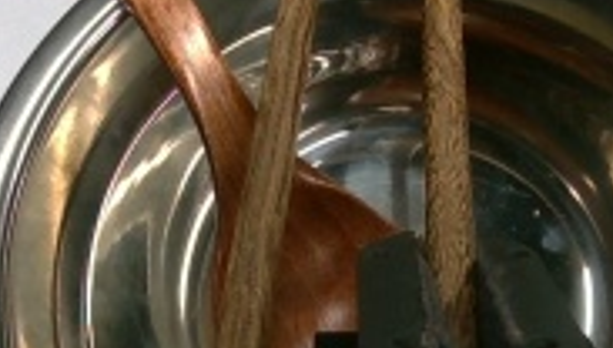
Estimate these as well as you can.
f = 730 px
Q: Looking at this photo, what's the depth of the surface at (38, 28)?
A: about 0.186 metres
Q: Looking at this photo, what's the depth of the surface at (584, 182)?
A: about 0.143 metres
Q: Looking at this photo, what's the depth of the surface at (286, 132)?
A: about 0.097 metres
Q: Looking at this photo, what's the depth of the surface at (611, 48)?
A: about 0.131 metres
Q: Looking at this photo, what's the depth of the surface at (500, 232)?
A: about 0.145 metres
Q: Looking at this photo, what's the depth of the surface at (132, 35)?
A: about 0.124 metres
